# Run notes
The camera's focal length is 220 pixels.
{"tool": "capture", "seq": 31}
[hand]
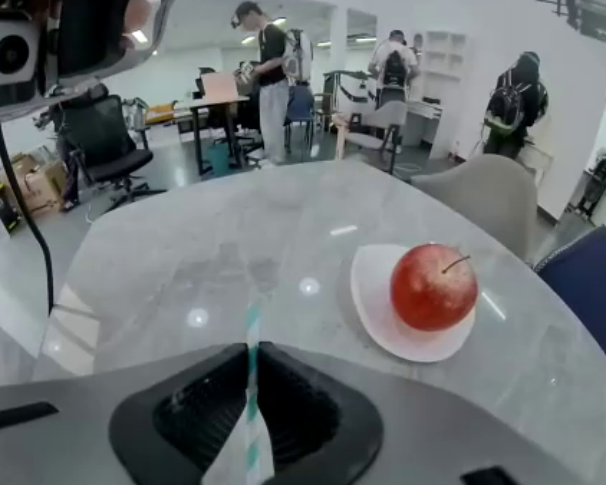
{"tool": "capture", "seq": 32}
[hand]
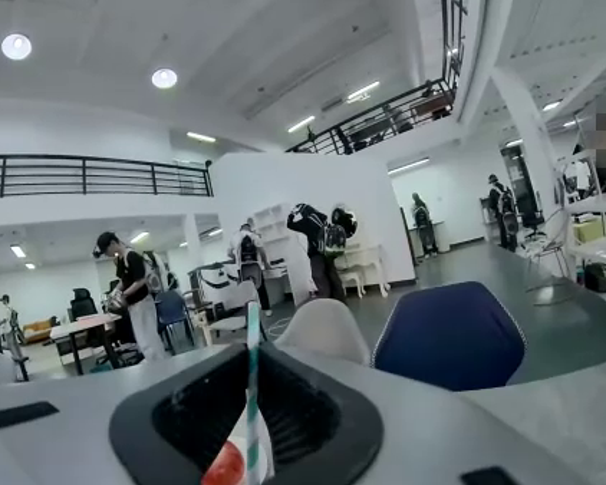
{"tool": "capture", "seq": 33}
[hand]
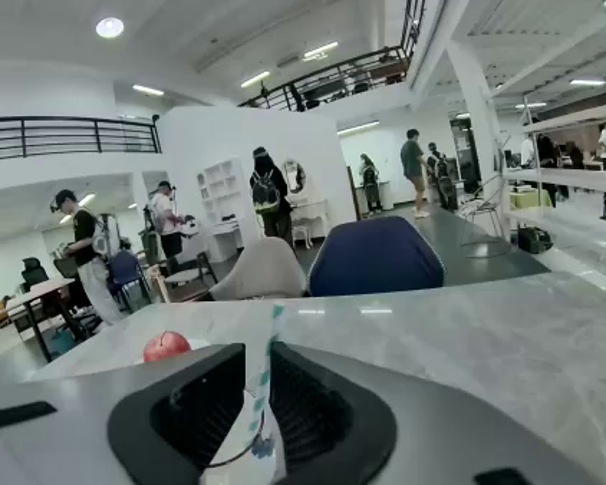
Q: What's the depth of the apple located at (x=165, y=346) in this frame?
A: 0.28 m.
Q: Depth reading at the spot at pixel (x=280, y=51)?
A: 5.80 m.
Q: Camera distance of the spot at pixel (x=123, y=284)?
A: 2.14 m.
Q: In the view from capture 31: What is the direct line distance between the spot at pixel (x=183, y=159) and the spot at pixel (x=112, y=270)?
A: 2.81 m.
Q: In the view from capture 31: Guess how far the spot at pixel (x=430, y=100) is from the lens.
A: 3.05 m.
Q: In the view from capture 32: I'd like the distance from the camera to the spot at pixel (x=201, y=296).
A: 3.65 m.
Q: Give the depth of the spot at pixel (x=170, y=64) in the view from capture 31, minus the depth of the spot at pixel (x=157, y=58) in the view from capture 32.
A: 0.98 m.
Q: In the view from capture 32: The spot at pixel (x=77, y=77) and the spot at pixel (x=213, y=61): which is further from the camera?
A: The spot at pixel (x=213, y=61).
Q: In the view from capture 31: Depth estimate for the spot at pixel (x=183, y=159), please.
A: 2.44 m.
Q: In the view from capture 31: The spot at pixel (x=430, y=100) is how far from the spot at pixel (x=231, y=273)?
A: 4.28 m.
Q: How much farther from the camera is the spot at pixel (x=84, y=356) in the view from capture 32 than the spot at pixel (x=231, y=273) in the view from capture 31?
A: 1.92 m.
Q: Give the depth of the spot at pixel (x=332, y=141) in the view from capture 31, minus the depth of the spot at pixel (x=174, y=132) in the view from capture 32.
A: -2.06 m.
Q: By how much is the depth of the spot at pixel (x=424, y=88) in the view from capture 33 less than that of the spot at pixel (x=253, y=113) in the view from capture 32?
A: 3.46 m.
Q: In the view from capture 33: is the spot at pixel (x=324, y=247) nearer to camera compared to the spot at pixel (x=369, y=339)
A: No.
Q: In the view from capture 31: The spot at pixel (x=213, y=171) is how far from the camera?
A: 2.15 m.
